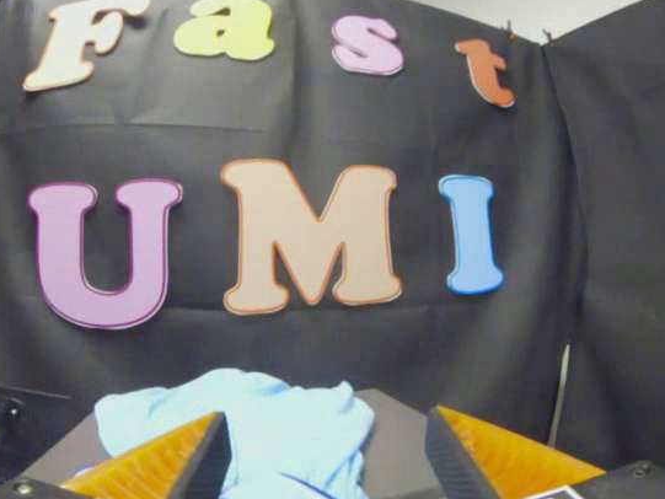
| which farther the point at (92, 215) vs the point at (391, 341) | the point at (391, 341) |
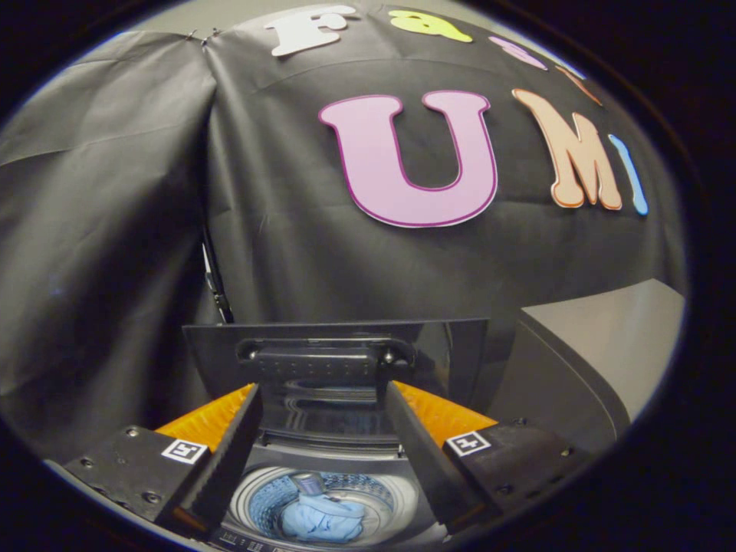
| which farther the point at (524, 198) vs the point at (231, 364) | the point at (524, 198) |
